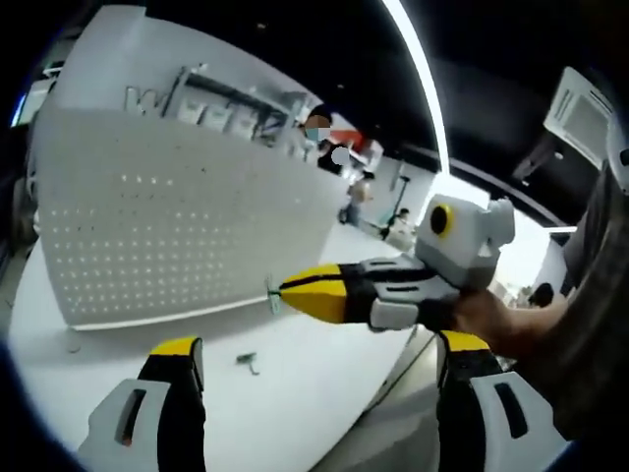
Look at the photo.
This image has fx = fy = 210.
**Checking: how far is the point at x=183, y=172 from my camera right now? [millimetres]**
roughly 258 millimetres

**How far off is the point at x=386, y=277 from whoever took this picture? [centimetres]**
roughly 16.7 centimetres

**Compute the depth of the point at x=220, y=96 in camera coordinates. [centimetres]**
roughly 199.2 centimetres

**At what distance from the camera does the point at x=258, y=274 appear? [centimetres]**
roughly 49.3 centimetres

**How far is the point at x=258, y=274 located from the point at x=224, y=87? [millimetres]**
roughly 2284 millimetres

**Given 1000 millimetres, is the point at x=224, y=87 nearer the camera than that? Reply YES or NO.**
NO

